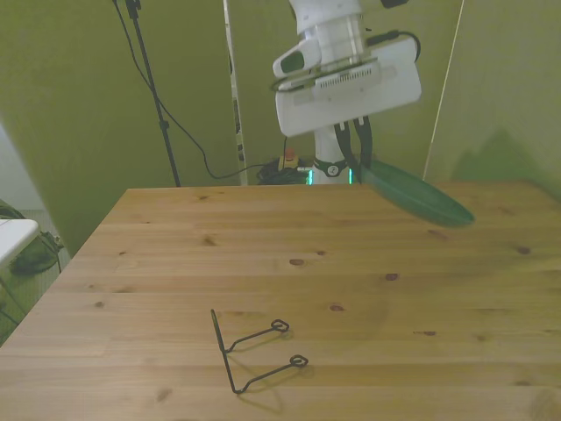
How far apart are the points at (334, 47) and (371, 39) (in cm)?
6.3
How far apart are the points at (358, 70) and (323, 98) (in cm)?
5.7
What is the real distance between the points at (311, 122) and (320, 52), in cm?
9.3
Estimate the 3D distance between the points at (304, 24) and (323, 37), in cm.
3.1
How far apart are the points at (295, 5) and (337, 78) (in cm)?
10.4
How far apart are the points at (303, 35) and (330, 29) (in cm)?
3.8
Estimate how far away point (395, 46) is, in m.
0.438
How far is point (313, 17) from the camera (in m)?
0.416
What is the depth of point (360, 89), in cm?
46.0
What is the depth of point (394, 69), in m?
0.449
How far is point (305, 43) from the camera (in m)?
0.430
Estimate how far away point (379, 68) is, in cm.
45.1
